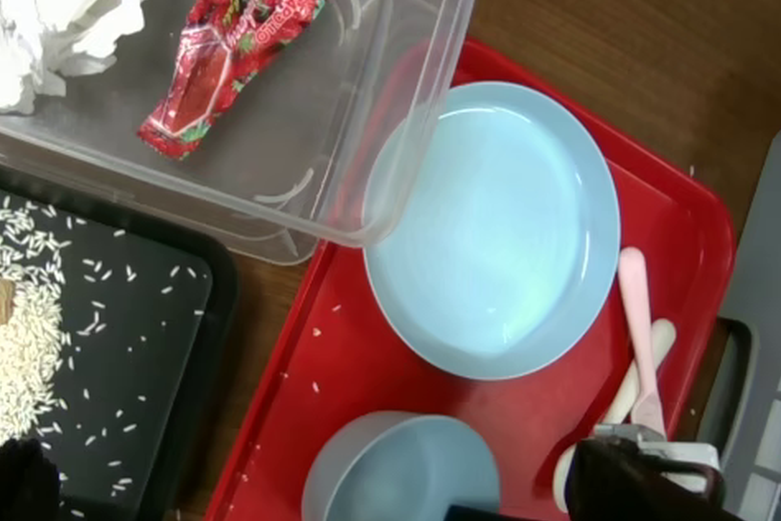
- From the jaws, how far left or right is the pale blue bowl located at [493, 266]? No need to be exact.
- Right by 12 centimetres.
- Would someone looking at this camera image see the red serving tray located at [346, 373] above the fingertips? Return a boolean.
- True.
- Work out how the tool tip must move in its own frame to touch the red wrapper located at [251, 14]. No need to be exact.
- Left by 3 centimetres, up by 7 centimetres, forward by 25 centimetres.
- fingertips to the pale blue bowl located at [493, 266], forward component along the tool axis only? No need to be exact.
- 25 centimetres.
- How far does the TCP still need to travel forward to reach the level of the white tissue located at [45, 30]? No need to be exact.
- 21 centimetres.
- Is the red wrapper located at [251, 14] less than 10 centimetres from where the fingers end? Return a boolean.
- False
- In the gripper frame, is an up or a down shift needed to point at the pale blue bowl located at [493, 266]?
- Down.
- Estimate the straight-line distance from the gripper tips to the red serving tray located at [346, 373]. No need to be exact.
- 24 centimetres.
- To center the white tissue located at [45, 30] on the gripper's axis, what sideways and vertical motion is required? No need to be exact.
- Left by 13 centimetres, up by 7 centimetres.
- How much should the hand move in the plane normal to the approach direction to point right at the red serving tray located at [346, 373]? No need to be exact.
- Right by 2 centimetres, down by 12 centimetres.
